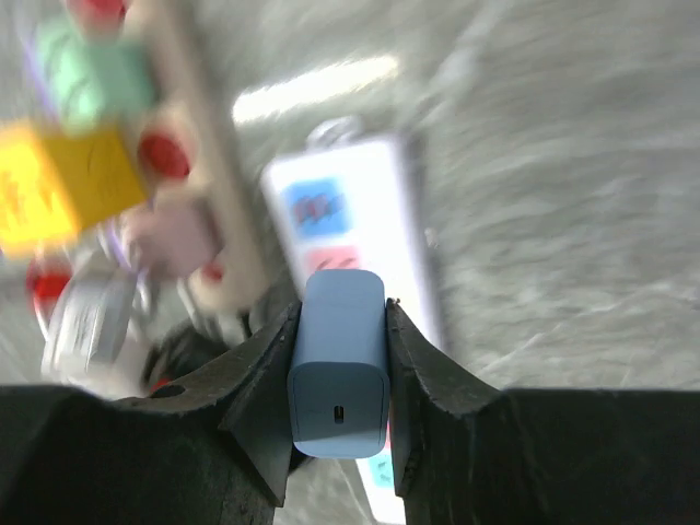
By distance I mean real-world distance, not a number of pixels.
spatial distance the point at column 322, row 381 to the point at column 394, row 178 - 13.7 cm
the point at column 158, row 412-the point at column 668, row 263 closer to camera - the point at column 158, row 412
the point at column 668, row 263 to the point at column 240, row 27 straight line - 27.5 cm
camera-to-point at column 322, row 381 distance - 11.4 cm
